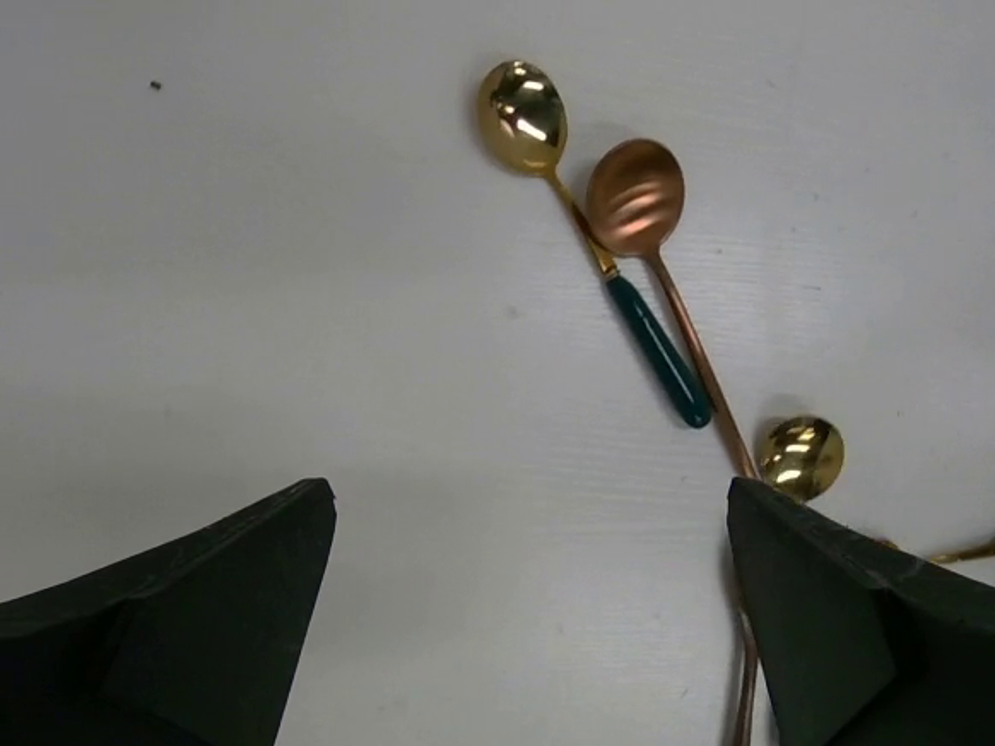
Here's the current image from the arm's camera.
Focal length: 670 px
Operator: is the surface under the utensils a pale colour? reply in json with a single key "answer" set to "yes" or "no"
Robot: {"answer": "yes"}
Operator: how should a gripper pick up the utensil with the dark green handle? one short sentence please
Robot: close the fingers gently across the middle of the handle, taking care not to catch the utensil lying against it.
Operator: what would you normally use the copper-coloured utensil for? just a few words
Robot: stirring or scooping food
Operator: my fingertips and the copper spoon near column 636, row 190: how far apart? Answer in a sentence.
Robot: The copper spoon near column 636, row 190 is 7.2 inches away.
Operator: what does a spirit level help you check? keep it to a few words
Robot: whether a surface is level
